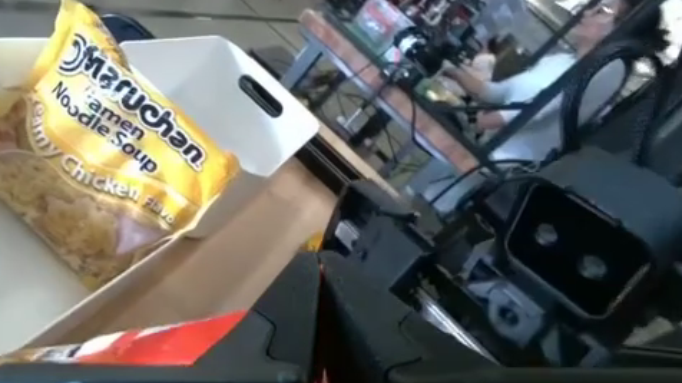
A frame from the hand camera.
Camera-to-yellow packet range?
approximately 9.3 inches
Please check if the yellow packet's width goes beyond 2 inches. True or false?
true
